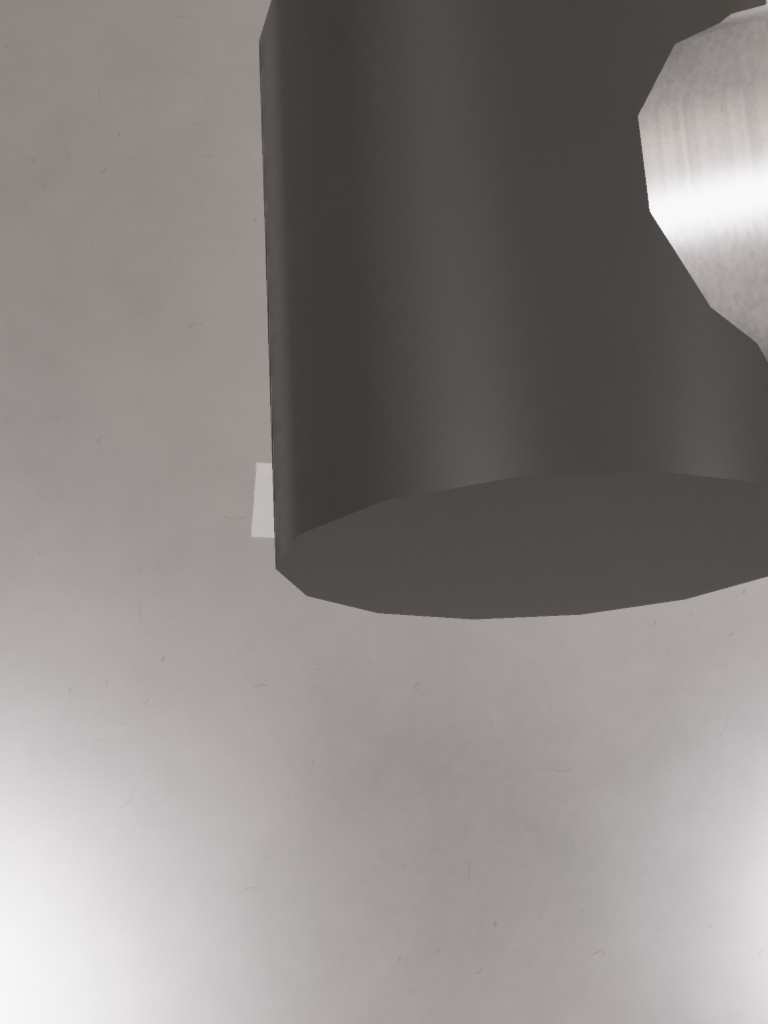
Question: How much more distant than the point at (395, 237) is the point at (254, 234)?
Answer: about 62.0 centimeters

Question: Report the depth value at the point at (610, 153).
Answer: about 29.7 centimeters

Question: how far away is the point at (93, 575) from the camera in this shot
Answer: about 86.7 centimeters

Question: How far is the point at (398, 111) from me, looking through this camera?
Answer: about 30.7 centimeters

Question: depth of the point at (652, 7)
Answer: about 31.0 centimeters

Question: How far away from the viewer does the point at (485, 135) sit?
Answer: about 29.8 centimeters

